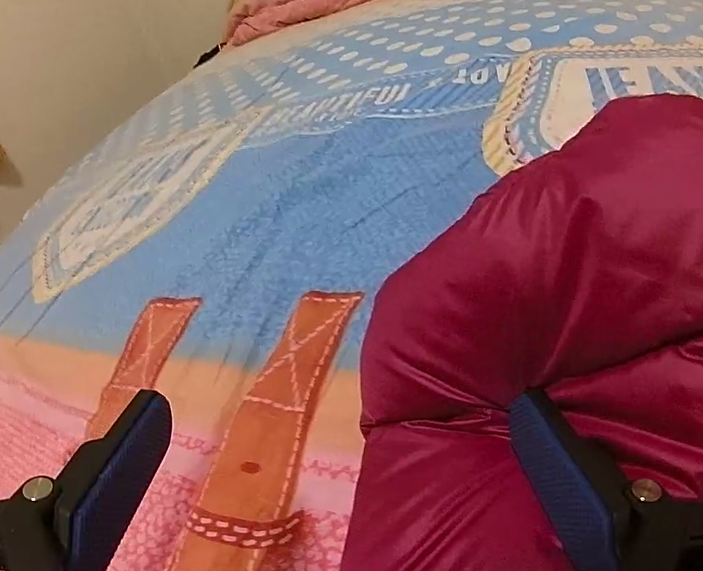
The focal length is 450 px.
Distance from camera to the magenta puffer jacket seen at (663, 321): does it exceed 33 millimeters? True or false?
True.
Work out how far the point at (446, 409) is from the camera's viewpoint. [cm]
11.2 centimeters.
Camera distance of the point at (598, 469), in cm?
7.2 centimeters.
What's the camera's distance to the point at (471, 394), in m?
0.110 meters.
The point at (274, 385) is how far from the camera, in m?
0.208 meters.
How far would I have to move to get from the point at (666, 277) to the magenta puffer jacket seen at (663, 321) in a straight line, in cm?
1.0 centimeters.
